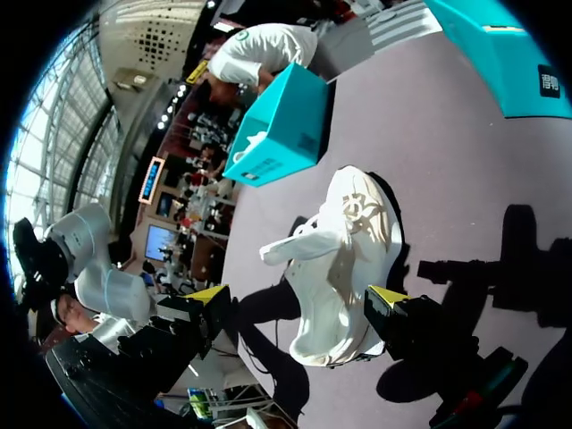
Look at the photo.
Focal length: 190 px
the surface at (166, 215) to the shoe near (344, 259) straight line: 259 inches
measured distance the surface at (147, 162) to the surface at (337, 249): 264 inches
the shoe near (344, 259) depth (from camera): 7 inches
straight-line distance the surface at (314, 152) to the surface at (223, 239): 96 inches
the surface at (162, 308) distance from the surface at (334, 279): 6 inches
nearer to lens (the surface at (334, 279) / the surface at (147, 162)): the surface at (334, 279)
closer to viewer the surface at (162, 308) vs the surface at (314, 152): the surface at (162, 308)
